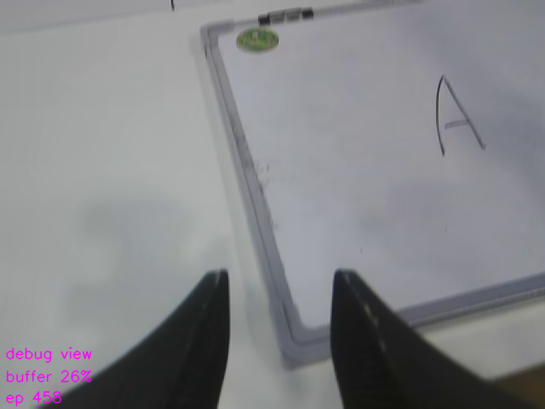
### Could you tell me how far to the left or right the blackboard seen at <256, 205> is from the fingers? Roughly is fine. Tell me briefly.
2 centimetres to the left.

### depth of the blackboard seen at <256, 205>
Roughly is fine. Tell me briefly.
Around 38 centimetres.

